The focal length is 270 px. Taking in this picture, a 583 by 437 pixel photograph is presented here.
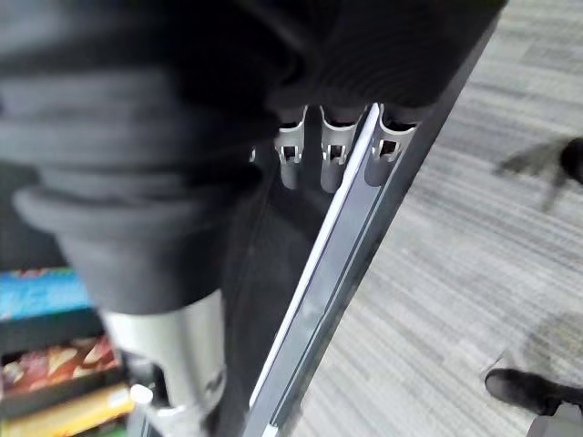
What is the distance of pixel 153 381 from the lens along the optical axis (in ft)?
0.238

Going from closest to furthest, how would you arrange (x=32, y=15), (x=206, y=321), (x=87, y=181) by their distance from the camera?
(x=32, y=15)
(x=87, y=181)
(x=206, y=321)

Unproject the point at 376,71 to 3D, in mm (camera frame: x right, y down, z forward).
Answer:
(21, -36, 63)

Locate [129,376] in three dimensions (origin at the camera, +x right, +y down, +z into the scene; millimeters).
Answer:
(-41, 39, 72)

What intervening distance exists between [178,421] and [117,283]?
5.6 centimetres

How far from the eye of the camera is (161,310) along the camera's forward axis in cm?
7.1

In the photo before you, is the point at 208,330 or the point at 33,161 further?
the point at 208,330

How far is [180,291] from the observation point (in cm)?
7.1

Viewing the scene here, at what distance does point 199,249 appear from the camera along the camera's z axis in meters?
0.067

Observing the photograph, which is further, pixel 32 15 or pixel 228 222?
pixel 228 222

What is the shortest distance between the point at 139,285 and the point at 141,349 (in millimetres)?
17

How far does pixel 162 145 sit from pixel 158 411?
0.242ft

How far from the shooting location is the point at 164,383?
0.075 meters

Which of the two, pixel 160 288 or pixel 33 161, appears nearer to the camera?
pixel 33 161

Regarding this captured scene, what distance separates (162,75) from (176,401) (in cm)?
8.2

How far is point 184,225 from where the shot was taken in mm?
61

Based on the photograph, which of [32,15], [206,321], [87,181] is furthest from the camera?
[206,321]

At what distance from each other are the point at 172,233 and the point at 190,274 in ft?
0.048

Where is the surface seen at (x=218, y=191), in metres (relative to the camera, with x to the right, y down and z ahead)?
(-0.015, -0.008, 0.060)

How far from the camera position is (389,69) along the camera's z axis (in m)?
0.064

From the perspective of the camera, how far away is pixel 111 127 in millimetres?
42

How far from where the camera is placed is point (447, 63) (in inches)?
2.45
